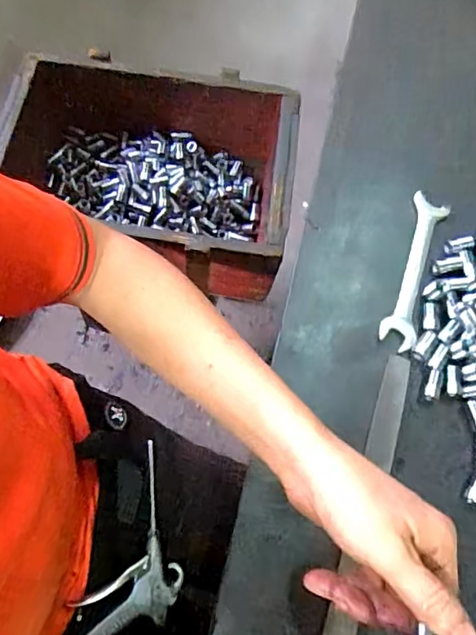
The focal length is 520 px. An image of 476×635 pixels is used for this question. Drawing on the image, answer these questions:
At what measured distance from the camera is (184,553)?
60.7 centimetres

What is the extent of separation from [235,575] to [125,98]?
0.58 meters

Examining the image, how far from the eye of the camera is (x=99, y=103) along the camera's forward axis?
2.301ft

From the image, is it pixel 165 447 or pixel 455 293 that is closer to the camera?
pixel 455 293

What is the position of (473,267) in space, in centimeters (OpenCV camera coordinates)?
(23.2, -5.1, 53.3)

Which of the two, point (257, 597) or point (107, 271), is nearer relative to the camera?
point (107, 271)

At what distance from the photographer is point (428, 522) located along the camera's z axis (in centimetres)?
29.7

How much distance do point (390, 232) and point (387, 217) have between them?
18 millimetres

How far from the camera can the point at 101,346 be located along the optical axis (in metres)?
1.07

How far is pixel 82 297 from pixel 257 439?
159 millimetres

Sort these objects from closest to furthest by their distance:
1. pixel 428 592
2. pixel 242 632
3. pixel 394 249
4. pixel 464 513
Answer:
pixel 428 592 < pixel 242 632 < pixel 464 513 < pixel 394 249

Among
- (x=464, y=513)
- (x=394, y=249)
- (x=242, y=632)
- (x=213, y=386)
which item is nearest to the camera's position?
(x=213, y=386)

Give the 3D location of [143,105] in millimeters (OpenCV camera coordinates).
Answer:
(-130, -292, 695)

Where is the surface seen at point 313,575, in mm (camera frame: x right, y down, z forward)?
(43, 149, 320)

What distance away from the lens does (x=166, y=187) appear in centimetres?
66.0

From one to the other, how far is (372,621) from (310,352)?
233mm

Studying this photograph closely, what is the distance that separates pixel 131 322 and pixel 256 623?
0.26m

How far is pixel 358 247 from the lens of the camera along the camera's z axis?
543 mm

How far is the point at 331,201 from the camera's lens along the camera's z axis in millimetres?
549

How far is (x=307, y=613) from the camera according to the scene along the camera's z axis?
427mm

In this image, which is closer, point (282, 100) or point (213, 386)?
point (213, 386)

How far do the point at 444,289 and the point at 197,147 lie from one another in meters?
0.40

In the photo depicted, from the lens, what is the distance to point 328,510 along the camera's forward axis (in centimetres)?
29.6
